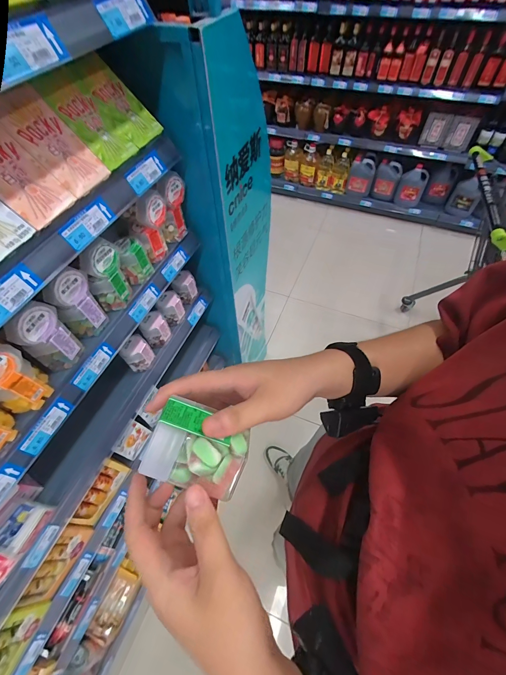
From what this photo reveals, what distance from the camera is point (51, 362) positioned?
1.803 ft

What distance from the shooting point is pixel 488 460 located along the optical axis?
21.7 cm

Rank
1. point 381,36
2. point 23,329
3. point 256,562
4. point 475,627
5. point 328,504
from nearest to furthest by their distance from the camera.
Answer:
point 475,627 < point 328,504 < point 23,329 < point 256,562 < point 381,36

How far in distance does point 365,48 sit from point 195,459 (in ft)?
9.049

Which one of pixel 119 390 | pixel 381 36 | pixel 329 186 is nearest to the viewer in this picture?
pixel 119 390

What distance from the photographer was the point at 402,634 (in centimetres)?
24.0

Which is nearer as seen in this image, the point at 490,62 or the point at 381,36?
the point at 490,62

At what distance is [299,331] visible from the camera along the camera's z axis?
6.847ft

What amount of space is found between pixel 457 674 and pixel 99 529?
0.901m

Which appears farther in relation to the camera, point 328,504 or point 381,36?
point 381,36

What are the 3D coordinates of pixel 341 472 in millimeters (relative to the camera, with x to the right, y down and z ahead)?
(109, 166, 365)

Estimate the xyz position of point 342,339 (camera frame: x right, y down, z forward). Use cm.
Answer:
(61.3, 1.2, 202.2)

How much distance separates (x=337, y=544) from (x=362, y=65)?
276.8 centimetres

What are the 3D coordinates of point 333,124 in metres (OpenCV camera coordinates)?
(0.645, -1.697, 2.366)

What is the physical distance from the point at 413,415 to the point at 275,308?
180.9 centimetres

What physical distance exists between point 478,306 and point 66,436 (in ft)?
2.897

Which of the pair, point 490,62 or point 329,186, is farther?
point 329,186

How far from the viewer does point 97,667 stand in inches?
40.50

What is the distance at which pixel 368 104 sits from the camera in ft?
6.970

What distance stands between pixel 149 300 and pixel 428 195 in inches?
98.85

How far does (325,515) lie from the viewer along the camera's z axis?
0.353 metres

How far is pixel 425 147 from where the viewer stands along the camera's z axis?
2.033 metres

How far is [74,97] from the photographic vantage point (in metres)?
0.483
